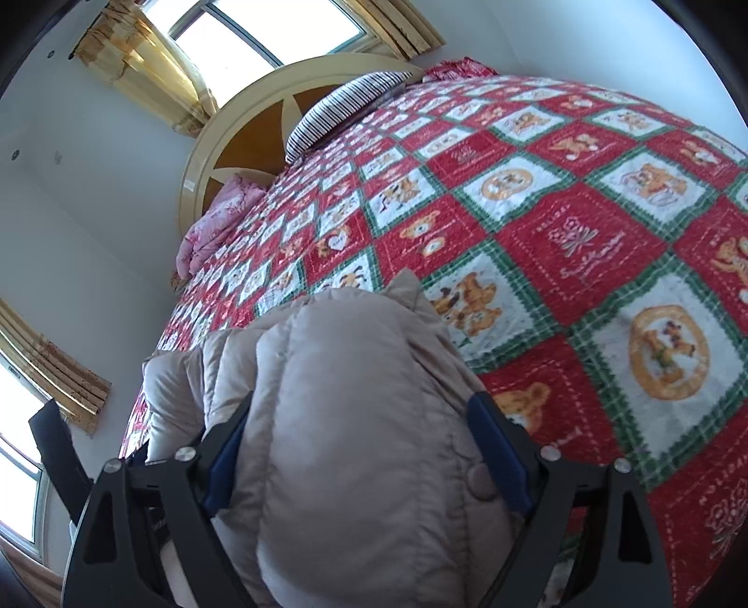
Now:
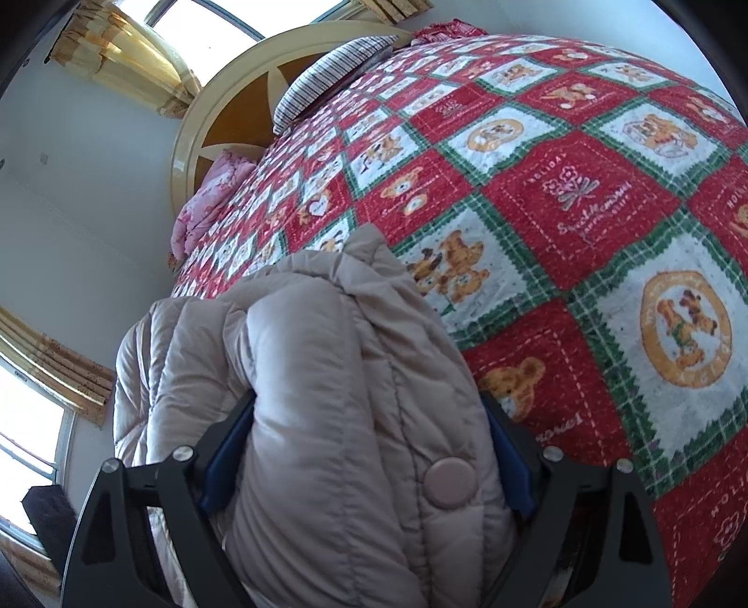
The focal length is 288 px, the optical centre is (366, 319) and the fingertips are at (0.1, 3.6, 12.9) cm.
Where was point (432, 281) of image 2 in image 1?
[450, 317]
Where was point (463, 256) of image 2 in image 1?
[478, 296]
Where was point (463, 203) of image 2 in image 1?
[478, 248]
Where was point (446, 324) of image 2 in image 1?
[463, 354]
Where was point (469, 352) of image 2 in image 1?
[483, 377]
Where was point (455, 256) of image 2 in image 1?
[470, 295]
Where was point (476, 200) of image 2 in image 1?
[490, 246]
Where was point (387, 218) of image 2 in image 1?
[407, 257]
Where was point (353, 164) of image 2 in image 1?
[372, 202]
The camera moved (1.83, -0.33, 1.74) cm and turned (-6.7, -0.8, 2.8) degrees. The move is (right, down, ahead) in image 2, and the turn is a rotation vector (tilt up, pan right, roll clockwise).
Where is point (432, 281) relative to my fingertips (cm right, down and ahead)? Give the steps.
In image 1: (450, 317)
Lens distortion: too large to triangulate
Depth ≈ 15.6 cm
Right of the camera = (x − centre x) × depth / focal length = (432 − 366) × 15.6 / 288 = 3.6 cm
Down from the camera = (y − centre y) × depth / focal length = (281 − 319) × 15.6 / 288 = -2.1 cm
From the fingertips = (right, down, depth) − fingertips = (3.6, -2.1, 15.6) − (0.1, 3.6, 12.9) = (3.5, -5.7, 2.7) cm
Between the fingers? no
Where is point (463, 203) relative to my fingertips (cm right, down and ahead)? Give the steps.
In image 1: (478, 248)
Lens distortion: large, but it has little effect on this depth
Corrected for the turn = (478, 248) rotated by (6.7, 0.8, -2.8) degrees = (482, 205)
Disparity in x = 482 − 463 = 19 px
Pixels from centre = 482 − 366 = 116 px
Depth = (focal length × move right − pixels from centre × move ahead) / disparity = (288 × 1.83 − 116 × 1.74) / 19 = (527.04 − 201.84) / 19 = 325.2 / 19 = 17.1 cm
Right of the camera ≈ 6.5 cm
Down from the camera ≈ -7.6 cm
From the fingertips = (right, down, depth) − fingertips = (6.5, -7.6, 17.1) − (0.1, 3.6, 12.9) = (6.4, -11.2, 4.2) cm
Between the fingers? no
